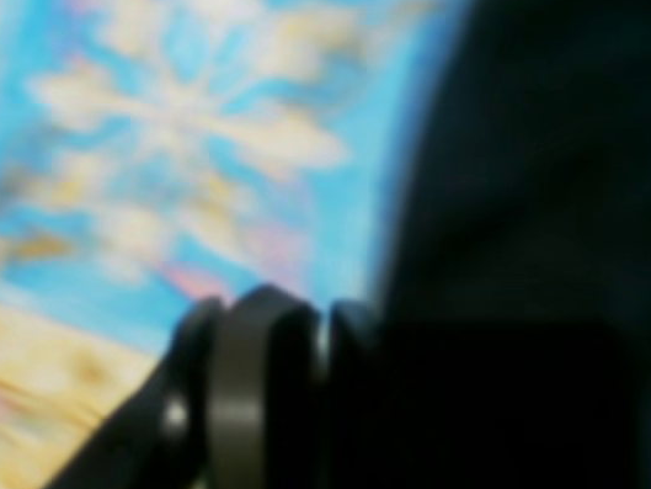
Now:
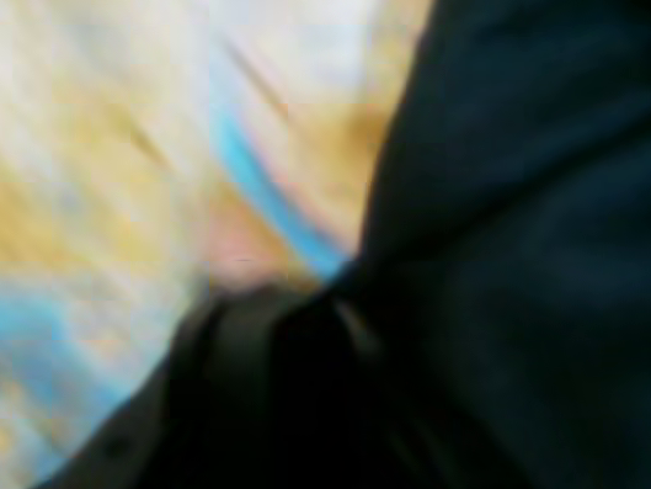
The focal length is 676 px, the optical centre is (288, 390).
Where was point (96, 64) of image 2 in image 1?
out of view
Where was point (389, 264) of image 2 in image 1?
moved
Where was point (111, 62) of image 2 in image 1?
out of view
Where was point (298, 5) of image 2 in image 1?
out of view
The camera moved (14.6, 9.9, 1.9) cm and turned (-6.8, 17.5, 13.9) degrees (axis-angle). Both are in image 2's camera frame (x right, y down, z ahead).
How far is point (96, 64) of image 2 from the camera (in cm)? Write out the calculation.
In image 1: out of view, so can't triangulate
Estimated depth ≈ 11.1 cm
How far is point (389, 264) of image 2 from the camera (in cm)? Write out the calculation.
In image 1: it moved, so can't triangulate
Estimated depth ≈ 11.2 cm
